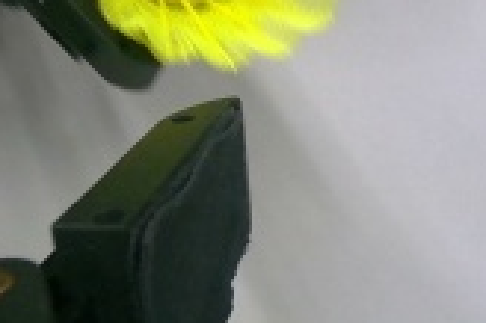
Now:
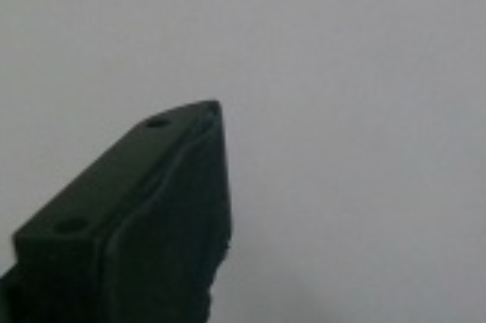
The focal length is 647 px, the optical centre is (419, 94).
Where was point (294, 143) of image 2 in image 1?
out of view
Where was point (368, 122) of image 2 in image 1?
out of view
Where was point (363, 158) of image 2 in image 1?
out of view
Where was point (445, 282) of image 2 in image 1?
out of view
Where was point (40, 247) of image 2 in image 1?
on the gripper
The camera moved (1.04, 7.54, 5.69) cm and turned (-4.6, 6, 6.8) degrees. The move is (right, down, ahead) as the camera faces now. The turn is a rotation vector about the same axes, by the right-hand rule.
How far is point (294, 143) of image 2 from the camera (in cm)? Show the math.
In image 1: out of view, so can't triangulate
Depth ≈ 16.2 cm
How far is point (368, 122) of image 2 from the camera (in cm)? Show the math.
In image 1: out of view, so can't triangulate
Depth ≈ 17.4 cm
